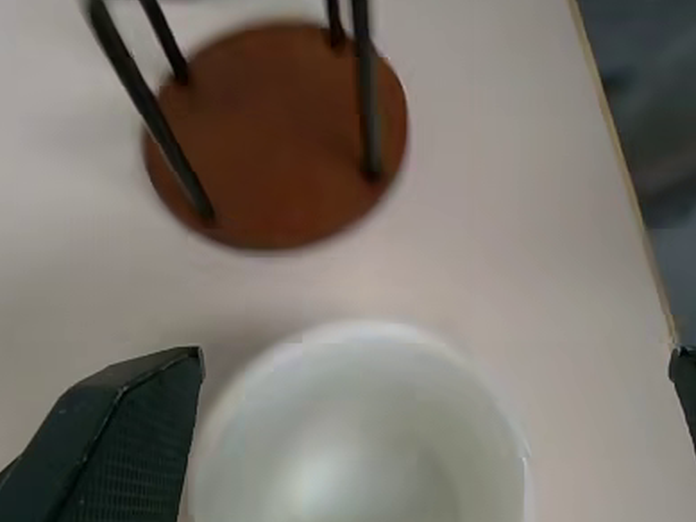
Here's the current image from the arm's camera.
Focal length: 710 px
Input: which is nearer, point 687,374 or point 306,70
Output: point 687,374
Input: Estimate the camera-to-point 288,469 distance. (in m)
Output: approx. 0.236 metres
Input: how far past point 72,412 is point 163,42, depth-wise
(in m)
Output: approx. 0.208 metres
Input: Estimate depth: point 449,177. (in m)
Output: approx. 0.277 metres
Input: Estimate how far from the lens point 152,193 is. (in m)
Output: approx. 0.278 metres
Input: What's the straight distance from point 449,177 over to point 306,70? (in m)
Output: approx. 0.073 metres
